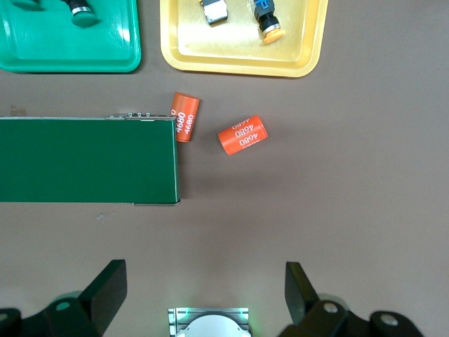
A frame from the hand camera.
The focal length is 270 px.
<question>Which way is the orange cylinder at [247, 133] from the gripper, left or right?</question>
<answer>right</answer>
<question>Does the robot need to move its hand up or down, as its camera sees things, to point at the orange cylinder at [247, 133]?</question>
<answer>up</answer>
<question>Is the orange cylinder at [247, 133] beyond where the jaws end up after a 0.2 m advance along their pointing direction?</question>
<answer>Yep</answer>
